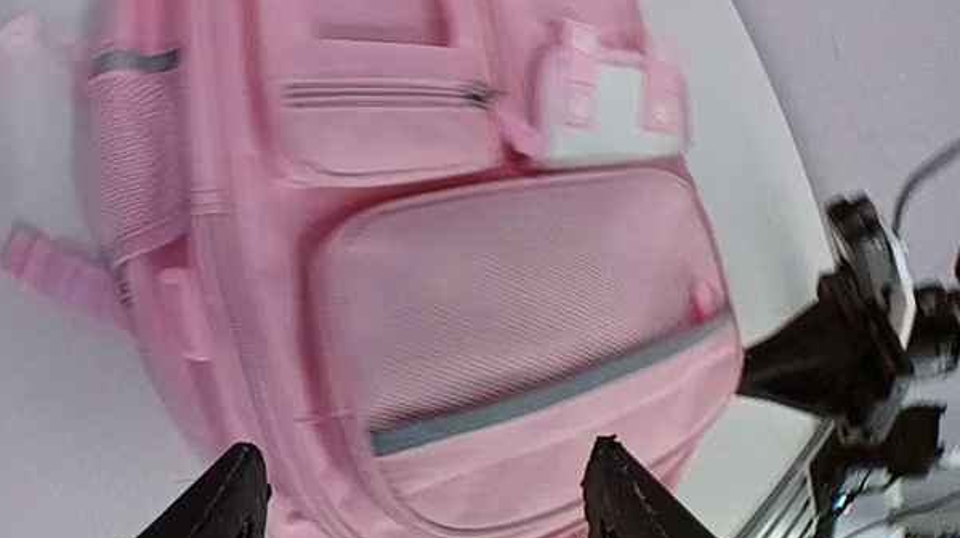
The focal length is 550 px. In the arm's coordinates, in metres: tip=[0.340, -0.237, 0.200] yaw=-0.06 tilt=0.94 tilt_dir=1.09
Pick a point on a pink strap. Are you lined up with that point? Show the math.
Pink strap: at (50, 269)
Going straight down, the gripper lands at: (290, 431)
Gap right in the picture ~ -0.112 m
Gap up in the picture ~ 0.061 m
Picture right, in the arm's axes = (cos(yaw), sin(yaw)) = (cos(-0.06), sin(-0.06)) = (0.998, -0.060)
Picture up, in the arm's axes = (-sin(yaw), cos(yaw)) = (0.060, 0.998)
Move = gap right * picture right + gap up * picture up = -0.112 * (0.998, -0.060) + 0.061 * (0.060, 0.998) = (-0.108, 0.068) m
New position = tip + move = (0.340, -0.237) + (-0.108, 0.068) = (0.232, -0.169) m
Distance to move = sqrt((-0.108)**2 + 0.068**2) = 0.128 m
Lined up (within 0.02 m)? 0.128 >= 0.02, so no
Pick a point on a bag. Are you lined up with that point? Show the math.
Bag: at (463, 234)
Going straight down, the gripper lands at: (290, 431)
Gap right in the picture ~ 0.061 m
Gap up in the picture ~ 0.080 m
Picture right, in the arm's axes = (cos(yaw), sin(yaw)) = (cos(-0.06), sin(-0.06)) = (0.998, -0.060)
Picture up, in the arm's axes = (-sin(yaw), cos(yaw)) = (0.060, 0.998)
Move = gap right * picture right + gap up * picture up = 0.061 * (0.998, -0.060) + 0.080 * (0.060, 0.998) = (0.066, 0.076) m
New position = tip + move = (0.340, -0.237) + (0.066, 0.076) = (0.406, -0.161) m
Distance to move = sqrt(0.066**2 + 0.076**2) = 0.101 m
Lined up (within 0.02 m)? 0.101 >= 0.02, so no
